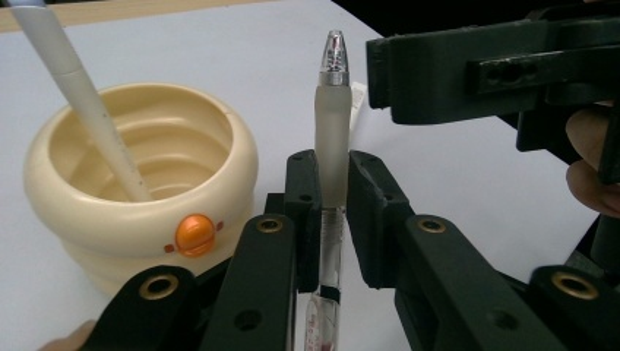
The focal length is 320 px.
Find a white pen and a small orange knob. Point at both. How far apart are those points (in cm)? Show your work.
White pen: at (35, 18), depth ≈ 11.5 cm
Small orange knob: at (195, 237), depth ≈ 12.9 cm
Offset across the image ≈ 9.9 cm
Depth offset = 12.9 − 11.5 = 1.4 cm
Straight-line distance = √(offset across the image² + depth offset²) = √(9.9² + 1.4²) = 10.0 cm
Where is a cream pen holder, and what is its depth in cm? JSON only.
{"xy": [187, 138], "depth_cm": 19.4}
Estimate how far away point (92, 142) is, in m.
0.163
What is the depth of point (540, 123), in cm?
13.6
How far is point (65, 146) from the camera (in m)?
0.149
